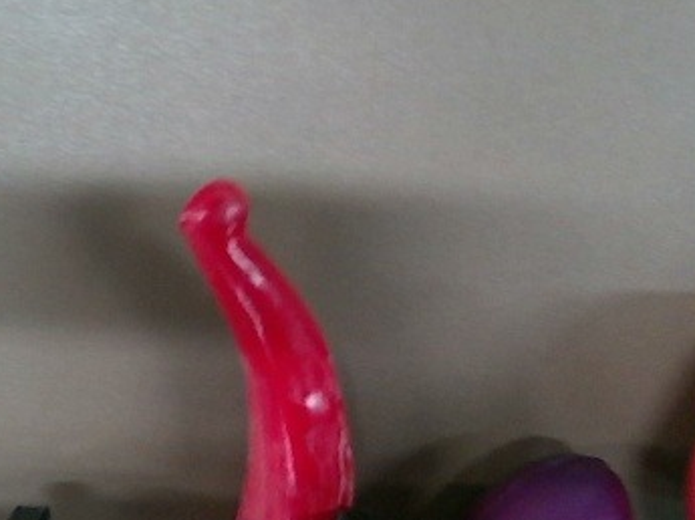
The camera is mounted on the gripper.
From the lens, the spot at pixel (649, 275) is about 7.3in away.
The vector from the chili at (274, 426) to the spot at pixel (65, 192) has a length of 2.5in.
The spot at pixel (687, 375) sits 7.6in from the camera.
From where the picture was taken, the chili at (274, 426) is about 6.0in away.
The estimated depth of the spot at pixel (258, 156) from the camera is 6.3in.
